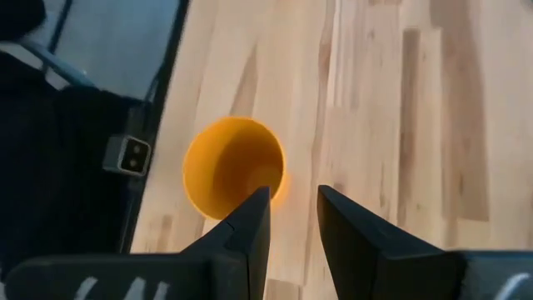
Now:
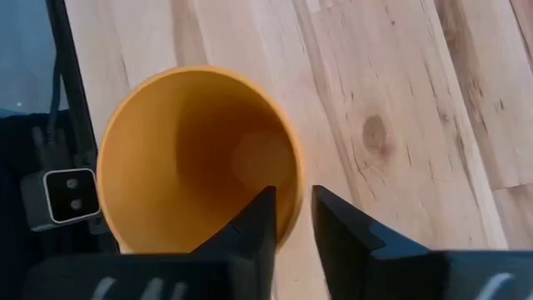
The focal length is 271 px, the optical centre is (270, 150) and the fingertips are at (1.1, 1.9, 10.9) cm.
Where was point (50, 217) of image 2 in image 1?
[117, 164]
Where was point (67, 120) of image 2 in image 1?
[148, 110]
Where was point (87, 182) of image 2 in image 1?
[143, 152]
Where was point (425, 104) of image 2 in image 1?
[373, 187]
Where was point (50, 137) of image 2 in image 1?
[137, 116]
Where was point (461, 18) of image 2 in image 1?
[412, 148]
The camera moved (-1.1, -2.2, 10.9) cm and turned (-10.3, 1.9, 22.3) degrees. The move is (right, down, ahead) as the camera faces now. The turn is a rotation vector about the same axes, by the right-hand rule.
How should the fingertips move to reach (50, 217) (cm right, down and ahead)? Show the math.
Match in image 1: (117, 164)
Lens distortion: small
Corrected for the turn = (117, 164) rotated by (10.3, -1.9, -22.3) degrees = (115, 176)
Parallax in x = 115 - 50 = 65 px
Pixels from centre = 115 - 270 = -155 px
Depth = (focal length × move right - pixels from centre × move ahead) / parallax = (271 × (-1.1) - (-155) × 10.9) / 65 = (-298.1 - (-1689.5)) / 65 = 1391.4 / 65 = 21.4 cm
Right of the camera ≈ -17.6 cm
Down from the camera ≈ 5.4 cm
Offset = (right, down, depth) - fingertips = (-17.6, 5.4, 21.4) - (1.1, 1.9, 10.9) = (-18.7, 3.5, 10.5) cm
Is that point where the fingertips would close? no
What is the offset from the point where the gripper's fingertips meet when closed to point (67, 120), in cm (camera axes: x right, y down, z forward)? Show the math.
Match in image 1: (148, 110)
Lens distortion: small
Corrected for the turn = (148, 110) rotated by (10.3, -1.9, -22.3) degrees = (118, 113)
Parallax in x = 118 - 67 = 51 px
Pixels from centre = 118 - 270 = -152 px
Depth = (focal length × move right - pixels from centre × move ahead) / parallax = (271 × (-1.1) - (-152) × 10.9) / 51 = (-298.1 - (-1656.8)) / 51 = 1358.7 / 51 = 26.6 cm
Right of the camera ≈ -20.2 cm
Down from the camera ≈ -3.0 cm
Offset = (right, down, depth) - fingertips = (-20.2, -3.0, 26.6) - (1.1, 1.9, 10.9) = (-21.3, -4.9, 15.7) cm
Is that point where the fingertips would close? no
